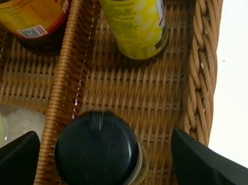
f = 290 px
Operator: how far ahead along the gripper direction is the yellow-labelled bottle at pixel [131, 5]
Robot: Roughly 6.3 cm.
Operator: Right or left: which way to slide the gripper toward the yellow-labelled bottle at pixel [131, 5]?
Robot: Right.
